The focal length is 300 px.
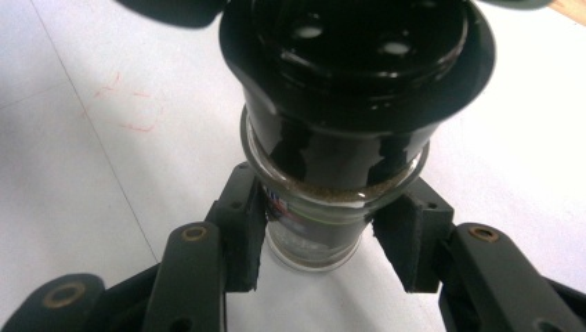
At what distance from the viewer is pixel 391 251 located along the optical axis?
86 mm

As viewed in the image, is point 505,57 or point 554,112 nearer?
point 554,112

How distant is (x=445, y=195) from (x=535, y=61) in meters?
0.119

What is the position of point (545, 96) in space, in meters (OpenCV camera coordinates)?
(0.146, -0.040, 0.172)

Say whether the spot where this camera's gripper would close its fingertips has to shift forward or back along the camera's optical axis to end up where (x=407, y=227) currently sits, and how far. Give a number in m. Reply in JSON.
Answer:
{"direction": "back", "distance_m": 0.037}

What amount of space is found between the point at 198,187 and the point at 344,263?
0.076 meters

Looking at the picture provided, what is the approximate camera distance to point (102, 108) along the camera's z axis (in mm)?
167

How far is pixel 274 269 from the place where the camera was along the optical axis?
125 millimetres

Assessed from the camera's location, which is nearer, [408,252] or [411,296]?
[408,252]

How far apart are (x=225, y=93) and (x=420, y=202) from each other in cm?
13.3

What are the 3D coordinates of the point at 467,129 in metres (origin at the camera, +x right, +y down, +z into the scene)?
(0.095, -0.020, 0.161)

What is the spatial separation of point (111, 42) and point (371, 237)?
0.653ft

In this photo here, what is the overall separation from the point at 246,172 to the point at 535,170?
14.8cm

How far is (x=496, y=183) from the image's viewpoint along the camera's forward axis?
0.479 feet

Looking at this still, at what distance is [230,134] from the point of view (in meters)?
0.159

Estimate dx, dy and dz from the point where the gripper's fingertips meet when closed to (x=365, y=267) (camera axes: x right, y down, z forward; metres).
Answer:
(0.022, 0.036, 0.014)

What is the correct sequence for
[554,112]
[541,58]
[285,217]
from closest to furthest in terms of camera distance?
[285,217], [554,112], [541,58]

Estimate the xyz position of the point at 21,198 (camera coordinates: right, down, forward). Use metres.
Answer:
(-0.128, 0.016, 0.141)

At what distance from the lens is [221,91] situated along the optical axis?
17.4cm

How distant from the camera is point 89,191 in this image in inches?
5.63

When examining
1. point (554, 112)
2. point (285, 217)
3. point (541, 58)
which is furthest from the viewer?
point (541, 58)

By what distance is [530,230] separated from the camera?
0.134 metres

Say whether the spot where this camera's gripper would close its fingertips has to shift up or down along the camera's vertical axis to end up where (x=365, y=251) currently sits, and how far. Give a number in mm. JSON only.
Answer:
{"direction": "down", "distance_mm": 30}

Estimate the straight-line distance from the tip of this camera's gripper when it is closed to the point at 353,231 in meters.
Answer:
0.042

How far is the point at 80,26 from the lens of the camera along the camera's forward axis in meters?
0.201

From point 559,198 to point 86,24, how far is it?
29.6cm

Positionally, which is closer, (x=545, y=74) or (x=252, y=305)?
(x=252, y=305)
